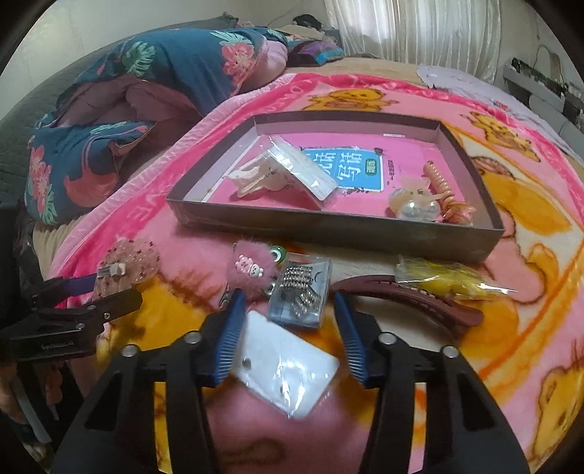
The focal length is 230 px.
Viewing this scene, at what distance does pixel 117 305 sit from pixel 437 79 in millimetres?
1085

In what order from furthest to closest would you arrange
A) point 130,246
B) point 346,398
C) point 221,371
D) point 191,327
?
point 130,246 > point 191,327 > point 346,398 > point 221,371

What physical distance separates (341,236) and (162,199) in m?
0.251

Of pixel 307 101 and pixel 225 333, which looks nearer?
pixel 225 333

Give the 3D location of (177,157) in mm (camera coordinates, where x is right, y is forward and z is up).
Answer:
(-214, 369, 157)

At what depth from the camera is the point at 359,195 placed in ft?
0.679

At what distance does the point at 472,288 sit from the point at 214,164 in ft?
0.966

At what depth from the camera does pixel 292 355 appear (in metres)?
0.111

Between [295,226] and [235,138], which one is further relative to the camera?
[235,138]

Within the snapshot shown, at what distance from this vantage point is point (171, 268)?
182mm

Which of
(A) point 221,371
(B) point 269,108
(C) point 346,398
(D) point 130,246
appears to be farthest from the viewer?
(B) point 269,108

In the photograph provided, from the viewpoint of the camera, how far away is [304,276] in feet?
0.449

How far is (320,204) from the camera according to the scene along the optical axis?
0.200m

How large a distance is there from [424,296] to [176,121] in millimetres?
629

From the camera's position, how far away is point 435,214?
15.8cm

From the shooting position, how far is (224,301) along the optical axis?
15.3 centimetres

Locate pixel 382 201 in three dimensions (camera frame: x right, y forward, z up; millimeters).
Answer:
(87, 196, 36)

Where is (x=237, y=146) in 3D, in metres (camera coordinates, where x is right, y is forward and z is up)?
(-0.077, 0.305, 0.138)

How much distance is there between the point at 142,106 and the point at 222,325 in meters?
0.608

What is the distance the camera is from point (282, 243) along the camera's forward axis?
0.183 m

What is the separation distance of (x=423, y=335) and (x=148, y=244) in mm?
251

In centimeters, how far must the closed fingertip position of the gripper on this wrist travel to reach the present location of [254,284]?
2.6

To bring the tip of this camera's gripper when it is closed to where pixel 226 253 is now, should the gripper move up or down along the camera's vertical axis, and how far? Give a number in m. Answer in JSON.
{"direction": "up", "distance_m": 0.024}

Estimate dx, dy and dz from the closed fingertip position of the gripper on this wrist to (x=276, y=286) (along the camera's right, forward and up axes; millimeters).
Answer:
(-9, 6, 8)

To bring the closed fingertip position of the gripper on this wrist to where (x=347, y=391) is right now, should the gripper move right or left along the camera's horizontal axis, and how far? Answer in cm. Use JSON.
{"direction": "right", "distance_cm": 3.1}

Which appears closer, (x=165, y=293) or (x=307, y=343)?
(x=307, y=343)

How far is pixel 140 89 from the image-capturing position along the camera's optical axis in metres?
0.380
